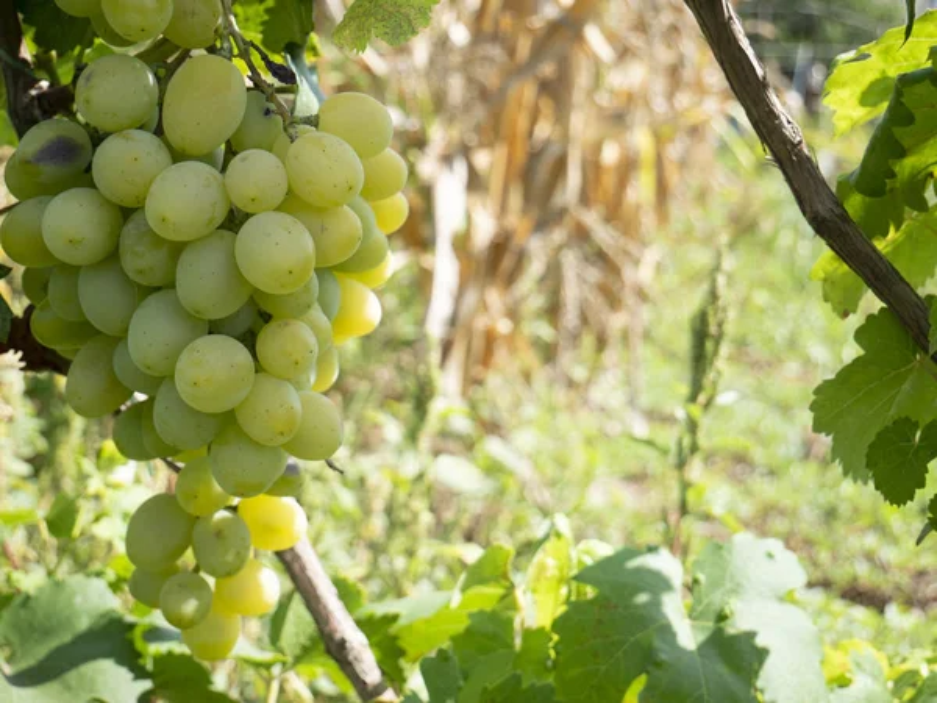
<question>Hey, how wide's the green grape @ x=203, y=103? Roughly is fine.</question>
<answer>2 centimeters</answer>
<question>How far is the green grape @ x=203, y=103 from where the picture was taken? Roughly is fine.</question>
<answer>36 centimeters</answer>
